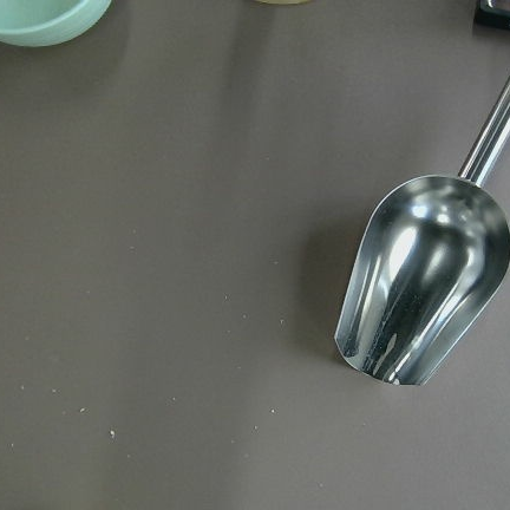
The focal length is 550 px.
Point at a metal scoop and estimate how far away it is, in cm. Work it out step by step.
Position in the image: (432, 262)
Edges: (394, 191), (509, 237)
Apparent size = sqrt((509 - 394)^2 + (237 - 191)^2) = 124 px
Physical size ≈ 8.1 cm
Depth = focal length * physical size / apparent size = 550 * 8.1 / 124 = 35.9 cm
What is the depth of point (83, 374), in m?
0.386
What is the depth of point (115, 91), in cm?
40.5
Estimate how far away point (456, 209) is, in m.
0.371
